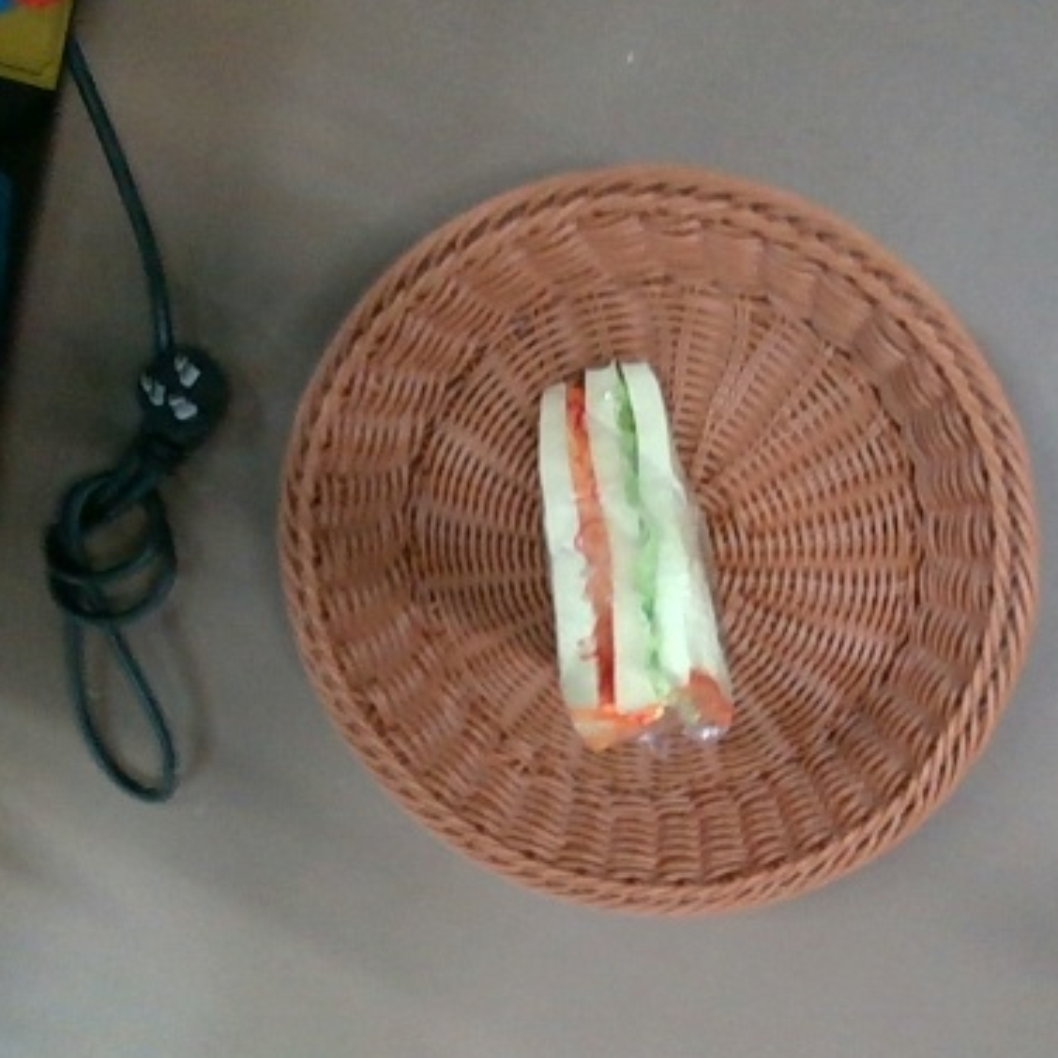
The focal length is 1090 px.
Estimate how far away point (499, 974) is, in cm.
55.3
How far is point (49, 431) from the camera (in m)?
0.502
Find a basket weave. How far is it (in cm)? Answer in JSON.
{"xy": [853, 451], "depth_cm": 43.3}
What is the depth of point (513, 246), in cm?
40.1
